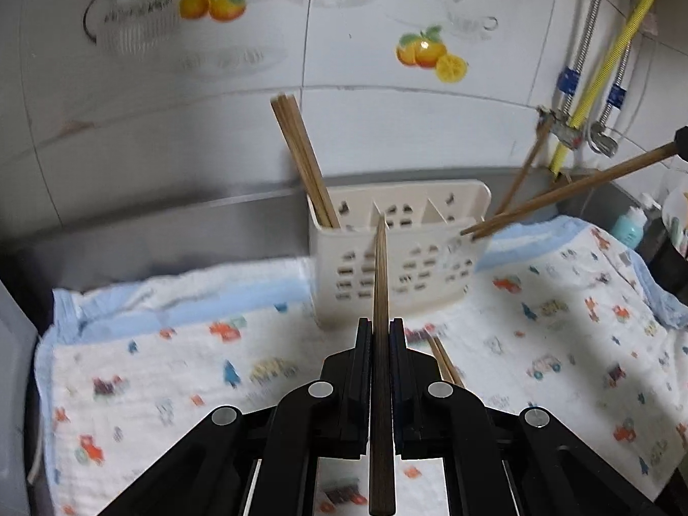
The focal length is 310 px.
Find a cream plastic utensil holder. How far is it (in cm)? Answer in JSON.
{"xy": [430, 262], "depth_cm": 30.9}
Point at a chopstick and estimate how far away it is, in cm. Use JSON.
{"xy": [286, 111], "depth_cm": 22.4}
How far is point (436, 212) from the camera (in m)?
0.343
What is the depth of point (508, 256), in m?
0.479
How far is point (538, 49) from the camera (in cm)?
34.2
